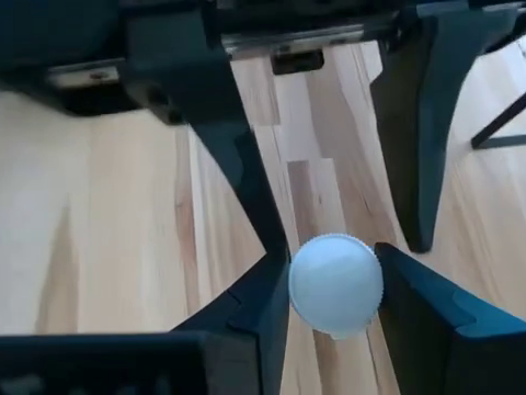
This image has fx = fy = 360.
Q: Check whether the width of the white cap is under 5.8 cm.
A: Yes
